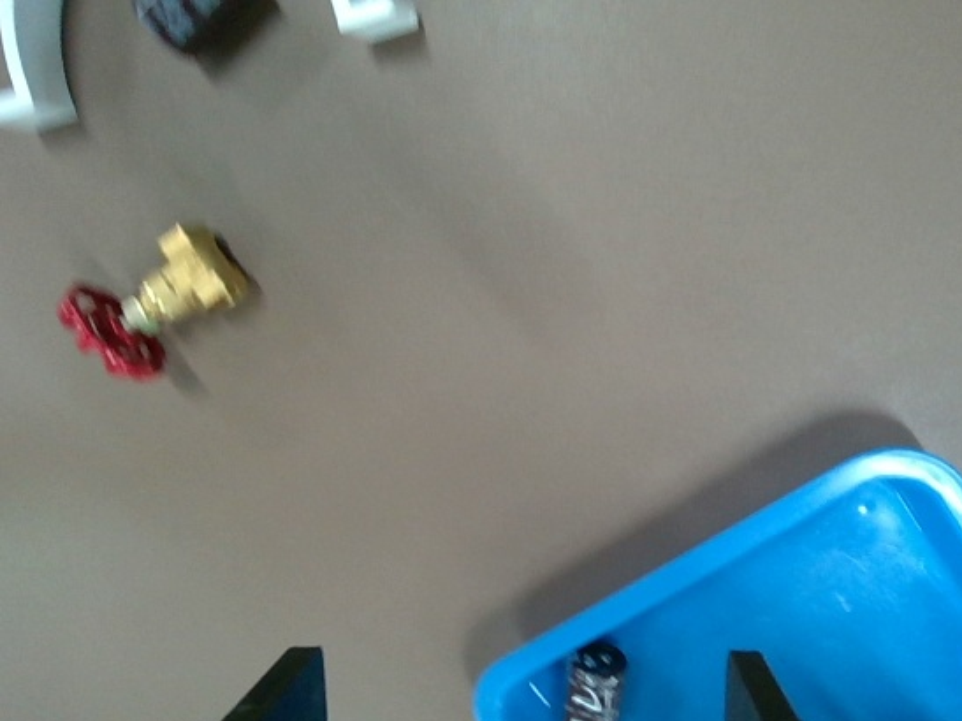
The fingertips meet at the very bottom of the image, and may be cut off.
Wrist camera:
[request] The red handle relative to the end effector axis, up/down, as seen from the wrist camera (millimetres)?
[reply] up by 105
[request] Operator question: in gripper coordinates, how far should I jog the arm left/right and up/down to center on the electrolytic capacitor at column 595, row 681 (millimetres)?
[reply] right by 23, then down by 77
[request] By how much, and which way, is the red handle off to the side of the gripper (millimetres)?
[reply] left by 212
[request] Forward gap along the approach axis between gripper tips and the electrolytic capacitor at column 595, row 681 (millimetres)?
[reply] 166
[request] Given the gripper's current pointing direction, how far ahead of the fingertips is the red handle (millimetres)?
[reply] 158
